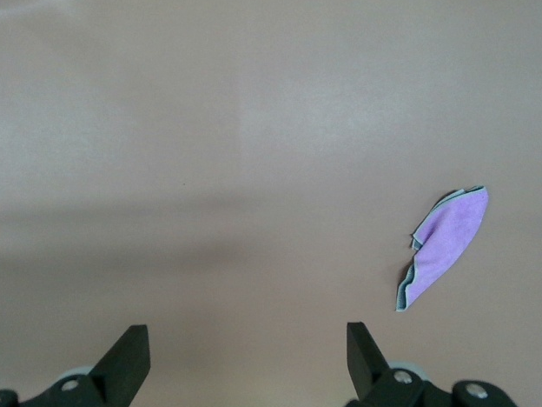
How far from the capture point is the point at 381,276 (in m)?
0.65

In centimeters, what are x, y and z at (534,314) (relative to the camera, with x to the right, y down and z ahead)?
(52.3, 22.0, 65.7)

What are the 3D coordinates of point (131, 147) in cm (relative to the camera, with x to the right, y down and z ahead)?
(-26.1, -10.5, 63.0)

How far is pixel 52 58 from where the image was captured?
0.61 m

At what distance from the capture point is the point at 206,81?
23.91 inches

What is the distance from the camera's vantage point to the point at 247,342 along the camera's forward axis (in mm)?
683

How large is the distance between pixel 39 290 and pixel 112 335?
17.2cm

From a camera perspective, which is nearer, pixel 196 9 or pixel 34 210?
pixel 196 9

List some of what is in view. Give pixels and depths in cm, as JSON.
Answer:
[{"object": "towel", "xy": [447, 242], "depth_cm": 63.8}]

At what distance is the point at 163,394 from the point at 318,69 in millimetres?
725

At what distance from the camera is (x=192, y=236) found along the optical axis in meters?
0.65

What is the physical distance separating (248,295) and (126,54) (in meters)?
0.50

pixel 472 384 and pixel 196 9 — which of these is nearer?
pixel 472 384

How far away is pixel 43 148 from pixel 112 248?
22.8 centimetres

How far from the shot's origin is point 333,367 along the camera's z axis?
687 mm

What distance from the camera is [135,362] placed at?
0.14 meters

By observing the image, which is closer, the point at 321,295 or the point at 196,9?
the point at 196,9

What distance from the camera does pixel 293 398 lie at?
2.297 feet
